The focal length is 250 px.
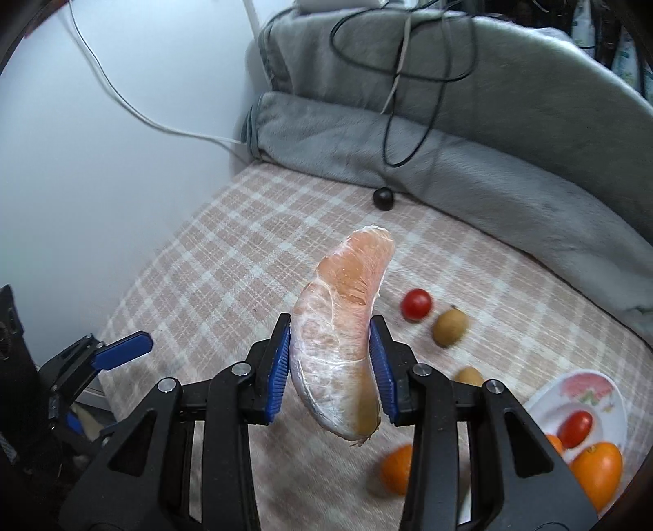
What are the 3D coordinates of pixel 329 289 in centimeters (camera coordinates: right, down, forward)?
(0.0, 1.4, 11.2)

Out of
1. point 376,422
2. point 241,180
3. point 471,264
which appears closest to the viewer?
point 376,422

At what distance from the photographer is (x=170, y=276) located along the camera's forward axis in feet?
0.85

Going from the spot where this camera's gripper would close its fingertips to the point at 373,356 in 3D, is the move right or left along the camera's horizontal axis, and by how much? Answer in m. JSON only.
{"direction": "right", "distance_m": 0.018}

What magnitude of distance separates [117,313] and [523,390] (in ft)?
1.49

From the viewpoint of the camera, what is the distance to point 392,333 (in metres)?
0.19

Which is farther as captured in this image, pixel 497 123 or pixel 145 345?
pixel 497 123

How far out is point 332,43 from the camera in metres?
0.21

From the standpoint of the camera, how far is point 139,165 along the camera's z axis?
23.9cm

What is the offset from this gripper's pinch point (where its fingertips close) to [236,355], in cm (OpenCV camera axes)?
(-8.0, 4.7, 6.5)

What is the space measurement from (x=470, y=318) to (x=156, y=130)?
0.40 metres

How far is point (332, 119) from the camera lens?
0.28 metres

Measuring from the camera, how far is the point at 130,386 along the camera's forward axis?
18.4 centimetres

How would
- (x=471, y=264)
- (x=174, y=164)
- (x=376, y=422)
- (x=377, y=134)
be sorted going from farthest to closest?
(x=174, y=164), (x=377, y=134), (x=471, y=264), (x=376, y=422)

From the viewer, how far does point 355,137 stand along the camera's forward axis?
266 mm

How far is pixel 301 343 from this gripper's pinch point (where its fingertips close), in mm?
34

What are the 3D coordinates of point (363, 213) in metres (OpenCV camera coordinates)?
(0.037, -0.047, 0.261)

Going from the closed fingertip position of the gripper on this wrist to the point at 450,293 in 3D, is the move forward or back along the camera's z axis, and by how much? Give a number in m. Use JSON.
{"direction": "forward", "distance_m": 0.066}

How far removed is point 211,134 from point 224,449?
374mm

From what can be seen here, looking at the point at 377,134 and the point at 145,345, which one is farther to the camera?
the point at 377,134

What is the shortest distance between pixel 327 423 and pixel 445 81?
0.903 ft

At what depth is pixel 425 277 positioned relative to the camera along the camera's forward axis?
0.21 m

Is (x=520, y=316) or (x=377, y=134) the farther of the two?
(x=377, y=134)

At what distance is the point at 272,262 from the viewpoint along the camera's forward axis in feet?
0.81

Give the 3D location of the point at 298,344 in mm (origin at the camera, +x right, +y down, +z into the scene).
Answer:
(-12, 35, 98)

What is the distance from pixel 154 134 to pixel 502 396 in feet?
1.27

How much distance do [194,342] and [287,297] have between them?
10.4 cm
